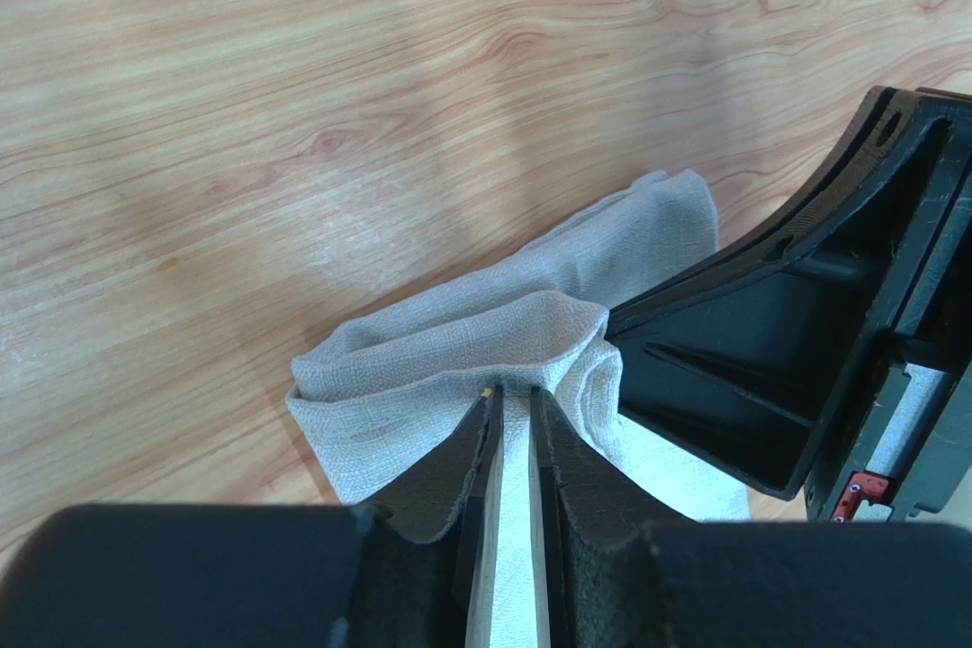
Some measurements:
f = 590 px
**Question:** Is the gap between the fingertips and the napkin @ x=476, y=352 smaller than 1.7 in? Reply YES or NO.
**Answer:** YES

